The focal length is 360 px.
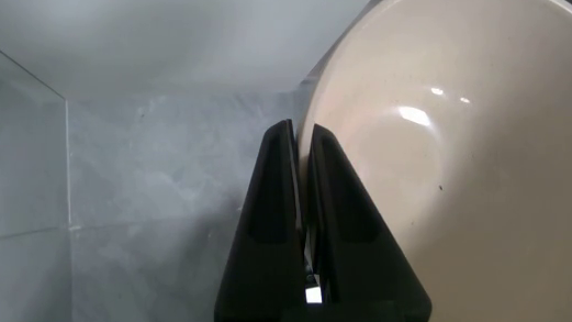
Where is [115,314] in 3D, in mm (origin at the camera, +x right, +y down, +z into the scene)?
(-316, 286, 658)

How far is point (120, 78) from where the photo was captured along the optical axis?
51.7 centimetres

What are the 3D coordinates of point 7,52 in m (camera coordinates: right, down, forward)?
(-0.314, -0.122, 0.385)

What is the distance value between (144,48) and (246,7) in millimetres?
151

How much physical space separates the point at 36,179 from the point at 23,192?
4.5 cm

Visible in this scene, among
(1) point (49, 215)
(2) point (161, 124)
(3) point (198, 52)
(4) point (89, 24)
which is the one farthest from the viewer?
(2) point (161, 124)

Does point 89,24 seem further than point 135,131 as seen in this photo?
No

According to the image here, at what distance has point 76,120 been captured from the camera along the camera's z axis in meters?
0.67

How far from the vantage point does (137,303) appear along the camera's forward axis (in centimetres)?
66.9

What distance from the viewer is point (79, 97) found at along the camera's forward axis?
0.58m

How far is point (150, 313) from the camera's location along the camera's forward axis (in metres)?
0.67

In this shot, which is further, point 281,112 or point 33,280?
point 281,112

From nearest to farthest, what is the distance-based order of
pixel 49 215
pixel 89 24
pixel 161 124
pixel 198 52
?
pixel 89 24 → pixel 198 52 → pixel 49 215 → pixel 161 124

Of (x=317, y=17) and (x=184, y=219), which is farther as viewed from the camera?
(x=184, y=219)

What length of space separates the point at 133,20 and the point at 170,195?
0.42 m

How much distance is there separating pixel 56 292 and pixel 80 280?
68 mm

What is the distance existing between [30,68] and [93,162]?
269 mm

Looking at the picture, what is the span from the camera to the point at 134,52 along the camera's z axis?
43.0cm

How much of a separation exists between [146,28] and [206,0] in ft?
0.28

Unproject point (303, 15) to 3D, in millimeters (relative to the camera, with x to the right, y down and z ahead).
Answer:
(19, -159, 391)

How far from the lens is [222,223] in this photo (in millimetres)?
725

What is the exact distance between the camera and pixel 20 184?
481 millimetres

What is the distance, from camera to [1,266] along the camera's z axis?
426mm
